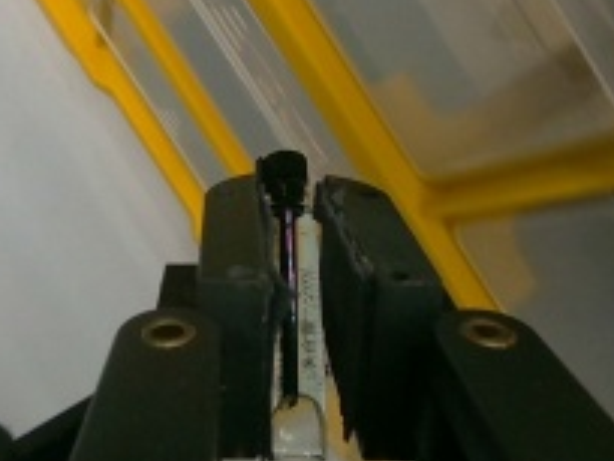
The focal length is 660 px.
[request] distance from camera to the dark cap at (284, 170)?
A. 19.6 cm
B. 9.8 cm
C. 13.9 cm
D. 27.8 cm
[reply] B. 9.8 cm
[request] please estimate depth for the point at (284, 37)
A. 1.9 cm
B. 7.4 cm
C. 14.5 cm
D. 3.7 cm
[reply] C. 14.5 cm
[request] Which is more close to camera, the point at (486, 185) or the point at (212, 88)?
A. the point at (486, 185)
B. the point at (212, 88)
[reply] A. the point at (486, 185)
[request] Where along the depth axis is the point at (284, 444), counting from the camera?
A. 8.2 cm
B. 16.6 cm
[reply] A. 8.2 cm
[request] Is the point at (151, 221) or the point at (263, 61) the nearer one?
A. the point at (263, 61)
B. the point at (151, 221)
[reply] A. the point at (263, 61)
